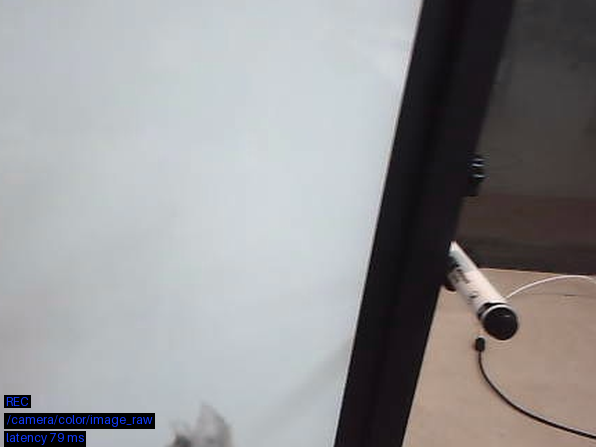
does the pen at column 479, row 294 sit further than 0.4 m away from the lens nope
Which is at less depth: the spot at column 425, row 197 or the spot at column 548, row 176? the spot at column 425, row 197
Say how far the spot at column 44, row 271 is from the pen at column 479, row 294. ~0.221 m
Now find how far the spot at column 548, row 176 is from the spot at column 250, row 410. ~1.912 m
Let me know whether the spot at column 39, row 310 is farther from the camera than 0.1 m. yep
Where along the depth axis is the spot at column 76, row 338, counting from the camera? ~0.349 m
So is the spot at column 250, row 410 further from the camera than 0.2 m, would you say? yep
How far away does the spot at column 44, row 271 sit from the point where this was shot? ~0.330 m
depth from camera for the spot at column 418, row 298 ~0.337 m
